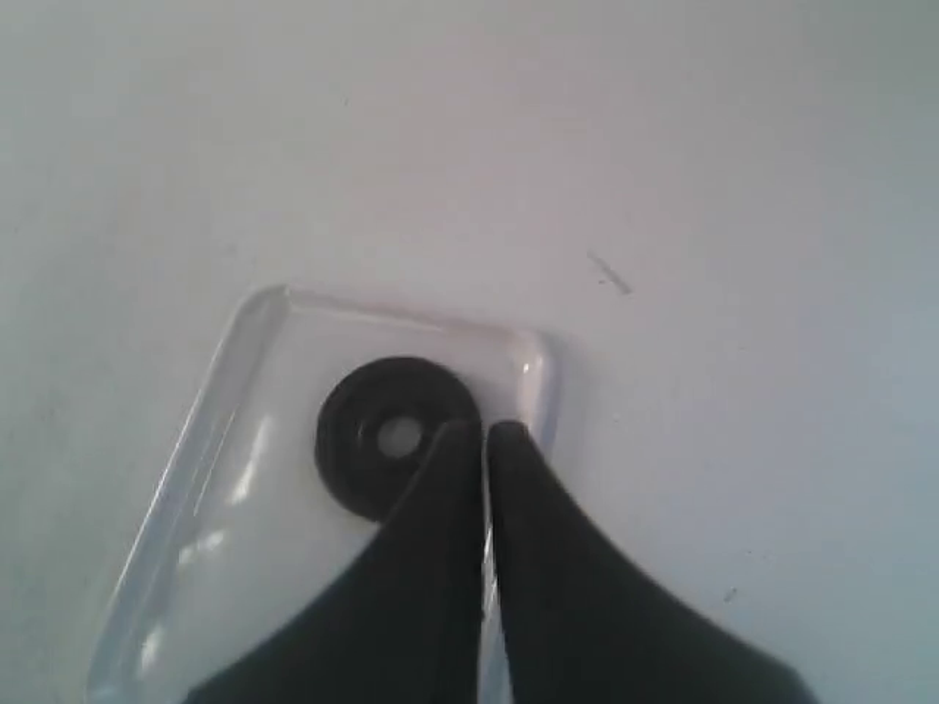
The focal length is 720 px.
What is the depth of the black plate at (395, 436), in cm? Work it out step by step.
True size: about 9.3 cm
Edge pixels: (327, 485), (444, 366)
Size in pixels = sqrt((444 - 327)^2 + (485 - 366)^2) = 167 px
Depth = focal length * true size / size in pixels = 720 * 9.3 / 167 = 40.1 cm
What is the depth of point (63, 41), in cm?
60.5
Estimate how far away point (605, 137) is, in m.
0.500
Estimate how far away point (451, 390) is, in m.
0.411
